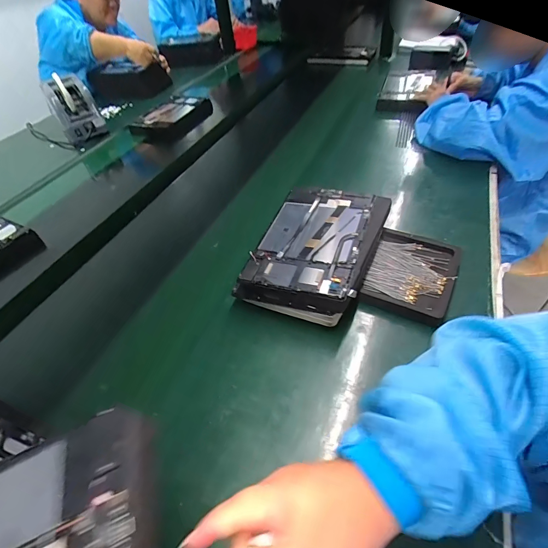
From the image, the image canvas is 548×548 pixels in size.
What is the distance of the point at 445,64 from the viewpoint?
1004 mm

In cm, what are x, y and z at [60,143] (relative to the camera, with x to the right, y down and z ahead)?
(-65.1, -39.9, 103.0)

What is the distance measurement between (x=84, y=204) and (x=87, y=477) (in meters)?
1.135

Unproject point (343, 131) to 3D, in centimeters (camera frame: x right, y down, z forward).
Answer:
(24.2, -49.8, 117.7)

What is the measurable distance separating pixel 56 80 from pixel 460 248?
3.609ft

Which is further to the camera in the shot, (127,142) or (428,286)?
(127,142)

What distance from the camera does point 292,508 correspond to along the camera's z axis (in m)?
0.197

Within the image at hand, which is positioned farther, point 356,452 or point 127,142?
point 127,142

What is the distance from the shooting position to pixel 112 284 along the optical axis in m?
0.547

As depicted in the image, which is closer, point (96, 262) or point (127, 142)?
point (96, 262)

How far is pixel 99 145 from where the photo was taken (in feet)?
3.471

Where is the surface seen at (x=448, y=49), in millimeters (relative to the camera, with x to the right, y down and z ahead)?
(525, -675, 1013)

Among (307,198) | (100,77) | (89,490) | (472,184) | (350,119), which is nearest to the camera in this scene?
(89,490)

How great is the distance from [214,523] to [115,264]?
436 mm

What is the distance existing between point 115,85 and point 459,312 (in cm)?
146.4

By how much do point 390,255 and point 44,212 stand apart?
1077 millimetres

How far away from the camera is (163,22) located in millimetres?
1841

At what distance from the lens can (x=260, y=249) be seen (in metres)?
0.508

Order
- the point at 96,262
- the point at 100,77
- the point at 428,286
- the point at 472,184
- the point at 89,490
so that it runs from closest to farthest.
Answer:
the point at 89,490, the point at 428,286, the point at 96,262, the point at 472,184, the point at 100,77

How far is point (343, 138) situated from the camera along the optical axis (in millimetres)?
1184

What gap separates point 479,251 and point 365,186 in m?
0.640

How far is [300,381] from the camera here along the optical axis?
42.3cm

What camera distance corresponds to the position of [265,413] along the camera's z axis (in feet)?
1.306
